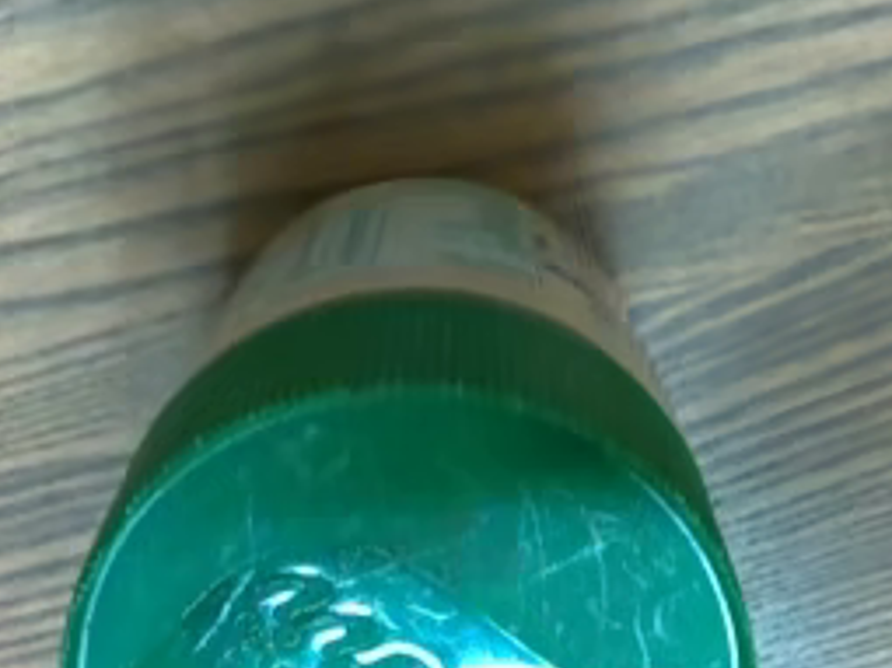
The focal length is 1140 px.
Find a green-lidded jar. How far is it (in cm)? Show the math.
Position in the image: (411, 627)
Opposite edges: (110, 517), (711, 517)
Apparent size = 711 - 110 = 601 px
Actual size ~ 5.4 cm
Depth = focal length * actual size / apparent size = 1140 * 5.4 / 601 = 10.2 cm
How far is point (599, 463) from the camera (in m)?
0.101
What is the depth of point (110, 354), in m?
0.186
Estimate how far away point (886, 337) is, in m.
0.186
